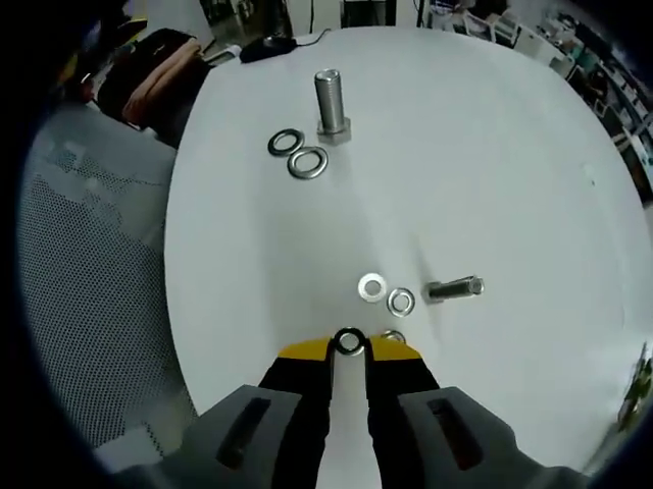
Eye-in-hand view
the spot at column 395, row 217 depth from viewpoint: 159 millimetres
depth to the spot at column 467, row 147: 174 millimetres
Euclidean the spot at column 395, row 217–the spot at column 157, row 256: 252 millimetres
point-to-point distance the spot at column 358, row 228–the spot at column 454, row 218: 78 millimetres
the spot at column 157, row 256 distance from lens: 180 millimetres
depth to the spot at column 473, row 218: 153 millimetres
